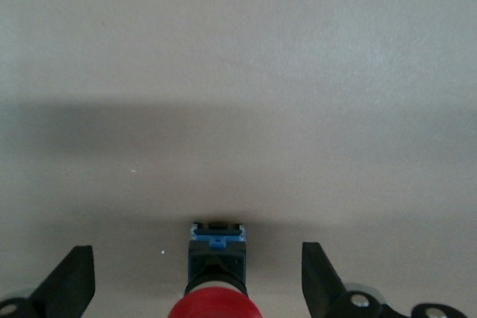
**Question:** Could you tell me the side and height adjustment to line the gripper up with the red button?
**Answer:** Right by 0.5 cm and down by 0.8 cm

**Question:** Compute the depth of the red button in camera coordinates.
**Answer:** 13.4 cm

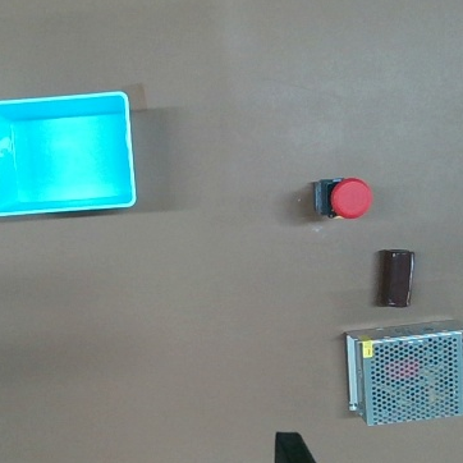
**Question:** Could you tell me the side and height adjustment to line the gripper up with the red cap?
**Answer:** Right by 19.1 cm and up by 9.2 cm

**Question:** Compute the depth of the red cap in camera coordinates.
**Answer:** 47.5 cm

